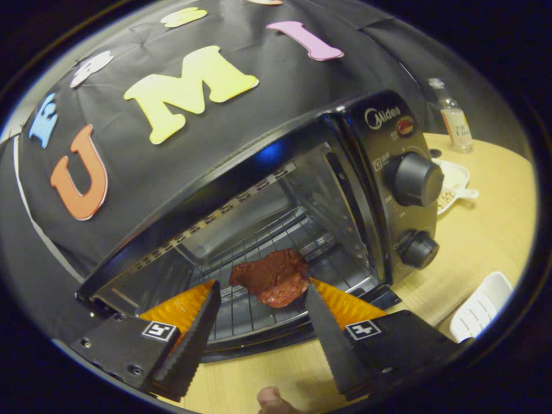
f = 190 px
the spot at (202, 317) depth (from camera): 8.5 cm
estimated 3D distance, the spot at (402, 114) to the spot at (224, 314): 26.8 cm
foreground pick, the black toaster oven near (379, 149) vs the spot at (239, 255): The black toaster oven near (379, 149)
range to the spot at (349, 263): 16.8 cm
